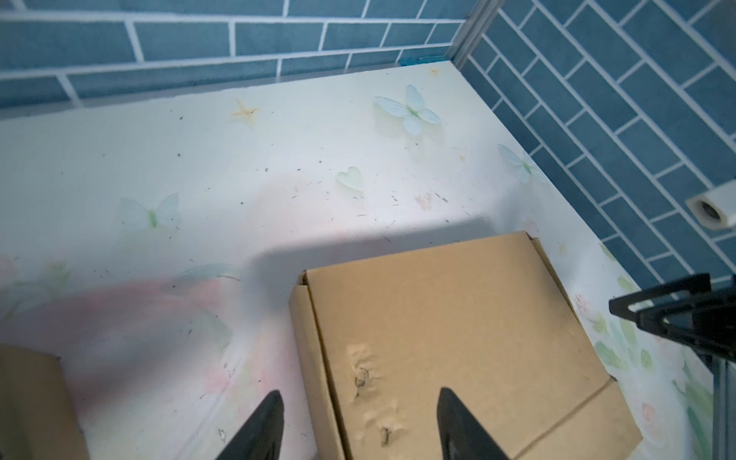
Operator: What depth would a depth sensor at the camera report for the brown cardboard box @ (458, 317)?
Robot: ~0.218 m
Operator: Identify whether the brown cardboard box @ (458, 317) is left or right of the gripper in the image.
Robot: Right
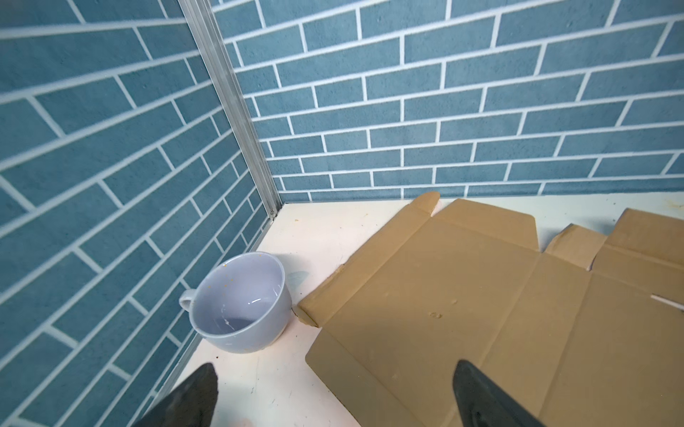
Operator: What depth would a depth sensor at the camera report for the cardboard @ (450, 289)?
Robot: ~0.323 m
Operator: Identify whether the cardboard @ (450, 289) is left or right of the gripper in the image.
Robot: Right
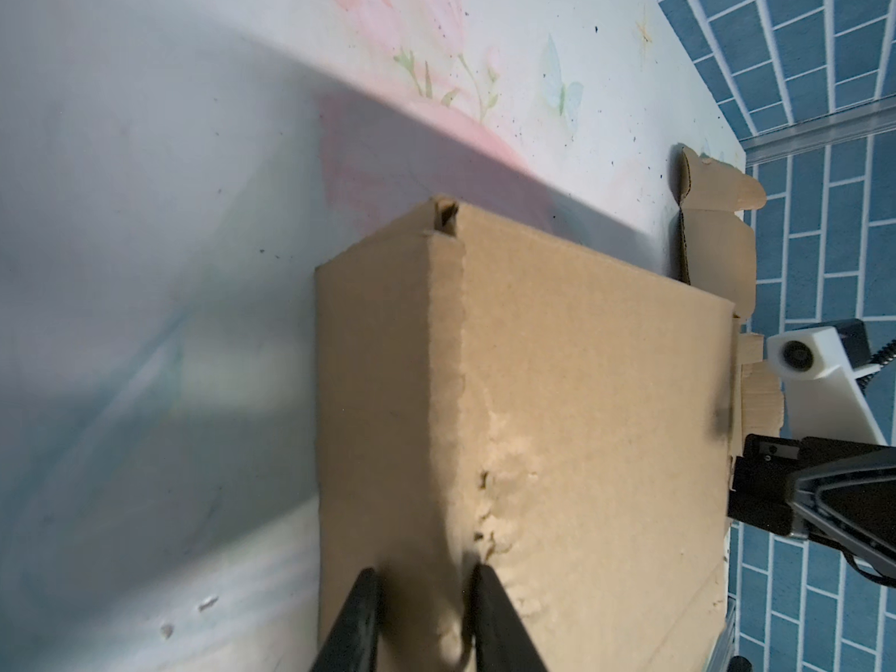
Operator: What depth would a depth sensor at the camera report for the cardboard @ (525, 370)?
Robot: ~0.107 m
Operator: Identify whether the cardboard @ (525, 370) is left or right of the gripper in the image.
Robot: Right
